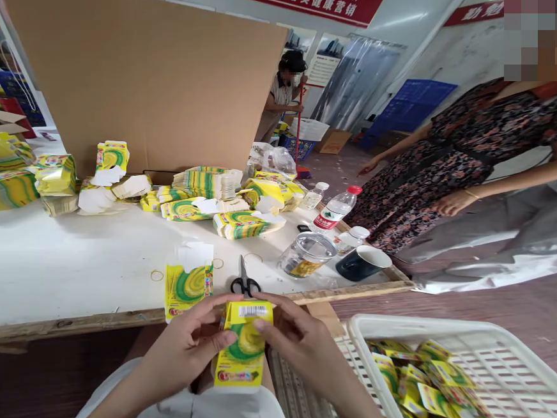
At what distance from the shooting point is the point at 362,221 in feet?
4.112

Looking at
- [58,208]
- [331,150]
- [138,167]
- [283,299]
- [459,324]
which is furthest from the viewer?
[331,150]

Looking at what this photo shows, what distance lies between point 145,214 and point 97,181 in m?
0.178

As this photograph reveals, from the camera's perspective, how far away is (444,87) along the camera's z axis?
164.58 inches

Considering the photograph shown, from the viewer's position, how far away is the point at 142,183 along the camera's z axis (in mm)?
512

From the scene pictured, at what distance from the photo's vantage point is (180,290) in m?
0.313

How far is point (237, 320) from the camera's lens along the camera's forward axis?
0.782ft

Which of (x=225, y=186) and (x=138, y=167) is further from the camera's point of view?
(x=138, y=167)

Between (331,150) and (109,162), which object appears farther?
(331,150)

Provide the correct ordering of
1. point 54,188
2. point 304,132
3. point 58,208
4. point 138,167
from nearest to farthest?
point 54,188 → point 58,208 → point 138,167 → point 304,132

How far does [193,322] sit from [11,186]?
0.677m

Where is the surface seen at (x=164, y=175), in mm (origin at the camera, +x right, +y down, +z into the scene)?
(-419, -164, 648)

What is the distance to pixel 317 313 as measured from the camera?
479 millimetres

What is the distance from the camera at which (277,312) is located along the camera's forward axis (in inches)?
10.97

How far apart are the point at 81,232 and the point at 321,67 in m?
5.368

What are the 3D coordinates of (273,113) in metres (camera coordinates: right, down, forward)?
(-0.070, -1.259, 2.007)

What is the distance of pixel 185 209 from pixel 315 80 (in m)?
5.161

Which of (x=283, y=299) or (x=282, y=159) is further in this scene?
(x=282, y=159)

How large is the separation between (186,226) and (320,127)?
3.267m

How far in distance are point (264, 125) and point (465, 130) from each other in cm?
155.4

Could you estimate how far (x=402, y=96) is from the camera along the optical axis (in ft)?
14.805

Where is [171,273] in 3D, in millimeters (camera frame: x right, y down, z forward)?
(-194, 158, 328)

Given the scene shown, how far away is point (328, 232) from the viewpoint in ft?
2.369
